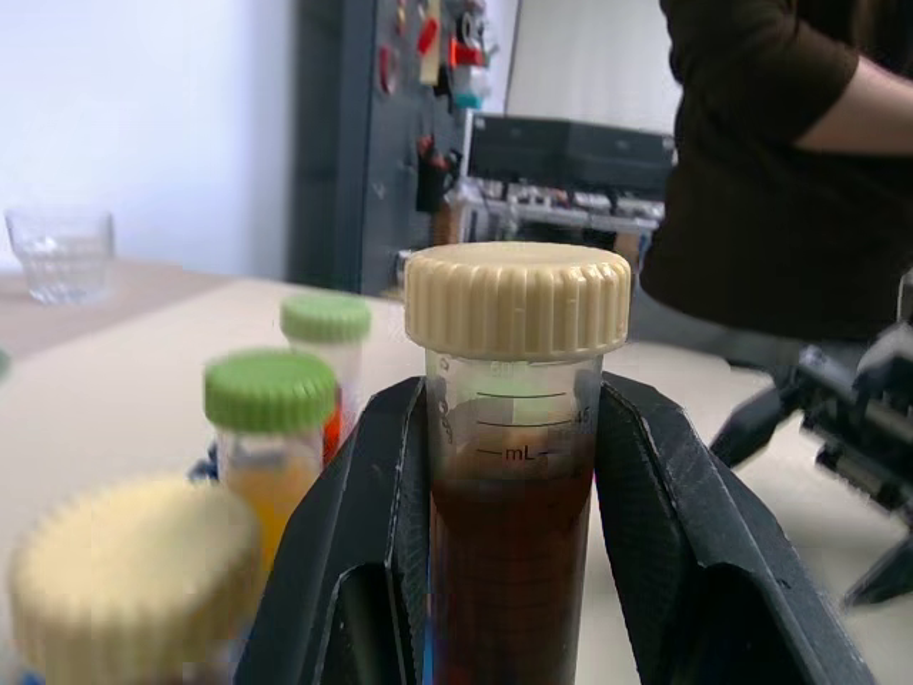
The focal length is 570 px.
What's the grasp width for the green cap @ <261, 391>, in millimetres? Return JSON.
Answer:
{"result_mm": 33}
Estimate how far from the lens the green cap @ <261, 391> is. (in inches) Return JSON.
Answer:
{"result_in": 5.7}
